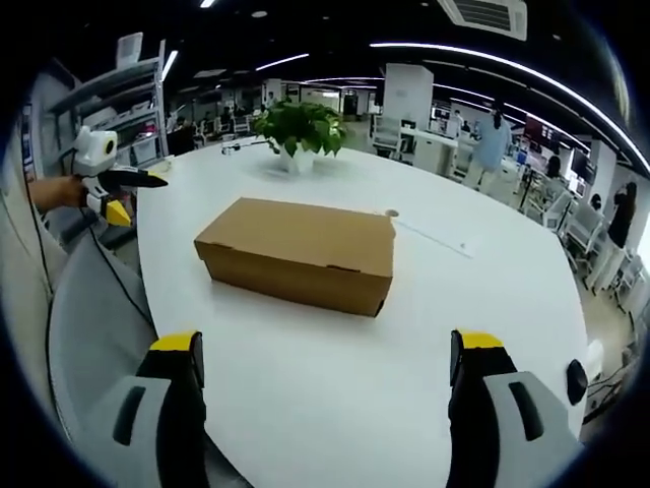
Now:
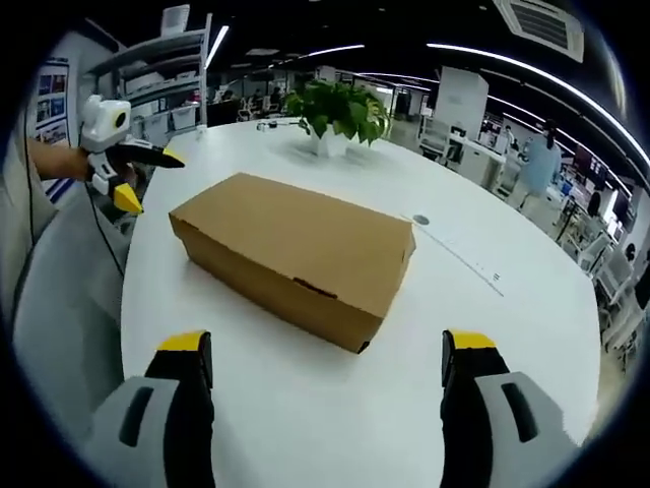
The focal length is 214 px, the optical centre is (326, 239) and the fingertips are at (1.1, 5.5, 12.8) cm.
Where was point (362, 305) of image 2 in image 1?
[376, 272]
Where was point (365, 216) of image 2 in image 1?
[348, 215]
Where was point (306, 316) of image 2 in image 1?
[332, 295]
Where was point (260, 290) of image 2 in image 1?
[286, 286]
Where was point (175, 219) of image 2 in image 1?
[202, 244]
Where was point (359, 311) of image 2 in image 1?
[375, 277]
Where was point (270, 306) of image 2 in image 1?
[295, 298]
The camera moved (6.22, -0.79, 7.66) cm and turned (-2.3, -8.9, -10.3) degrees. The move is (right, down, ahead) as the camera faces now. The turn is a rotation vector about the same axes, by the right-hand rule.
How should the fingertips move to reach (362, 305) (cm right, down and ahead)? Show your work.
Match in image 1: (376, 272)
Lens distortion: small
With the camera's turn undone = (376, 272) rotated by (2.3, 8.9, 10.3) degrees = (406, 276)
Shift in x = 406 - 362 = 44 px
Pixels from centre = 406 - 326 = 80 px
Depth = (focal length * move right - pixels from centre * move ahead) / shift = (214 * 6.22 - 80 * 7.66) / 44 = (1331.08 - 612.8) / 44 = 718.28 / 44 = 16.3 cm
Right of the camera ≈ 2.9 cm
Down from the camera ≈ 5.2 cm
Offset = (right, down, depth) - fingertips = (2.9, 5.2, 16.3) - (1.1, 5.5, 12.8) = (1.8, -0.3, 3.5) cm
Would the fingertips close on that exact spot? no
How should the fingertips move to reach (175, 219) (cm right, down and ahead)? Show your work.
Match in image 1: (202, 244)
Lens distortion: too large to triangulate
Depth ≈ 23.6 cm
Right of the camera ≈ -20.4 cm
Down from the camera ≈ -2.8 cm
Offset = (right, down, depth) - fingertips = (-20.4, -2.8, 23.6) - (1.1, 5.5, 12.8) = (-21.5, -8.3, 10.8) cm
Would the fingertips close on that exact spot? no
